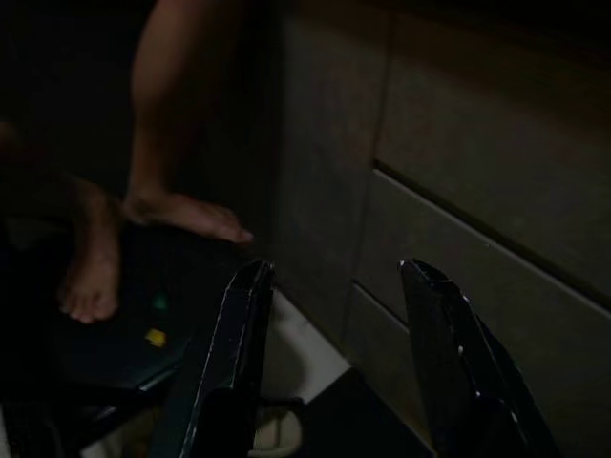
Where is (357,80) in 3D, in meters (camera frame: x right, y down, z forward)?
(0.056, -0.167, 0.440)

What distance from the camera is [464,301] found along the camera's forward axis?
8.6cm

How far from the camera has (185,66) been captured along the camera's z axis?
490 mm

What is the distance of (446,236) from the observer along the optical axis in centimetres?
43.0

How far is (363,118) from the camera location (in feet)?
1.50

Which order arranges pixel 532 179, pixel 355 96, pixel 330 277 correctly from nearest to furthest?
pixel 532 179, pixel 355 96, pixel 330 277

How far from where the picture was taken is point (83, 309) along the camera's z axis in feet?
1.69

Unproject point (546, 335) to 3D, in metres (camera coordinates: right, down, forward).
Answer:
(0.233, 0.106, 0.377)

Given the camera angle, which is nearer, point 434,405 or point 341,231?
point 434,405

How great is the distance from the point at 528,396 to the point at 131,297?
1.835 feet

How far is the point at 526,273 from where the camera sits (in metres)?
0.37

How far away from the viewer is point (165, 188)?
0.59 m

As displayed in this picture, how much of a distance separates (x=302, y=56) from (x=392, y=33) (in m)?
0.15

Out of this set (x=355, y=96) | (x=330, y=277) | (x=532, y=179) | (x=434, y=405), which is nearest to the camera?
(x=434, y=405)

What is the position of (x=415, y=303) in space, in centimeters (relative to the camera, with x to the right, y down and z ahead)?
(2.7, 1.9, 9.8)

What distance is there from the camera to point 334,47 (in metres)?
0.45

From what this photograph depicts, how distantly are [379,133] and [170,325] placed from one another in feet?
1.19

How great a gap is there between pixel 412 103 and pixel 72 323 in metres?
0.50

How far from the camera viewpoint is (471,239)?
0.41 metres

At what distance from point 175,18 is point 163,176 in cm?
22.1

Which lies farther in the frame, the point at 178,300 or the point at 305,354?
the point at 305,354

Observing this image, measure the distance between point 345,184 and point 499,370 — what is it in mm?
470
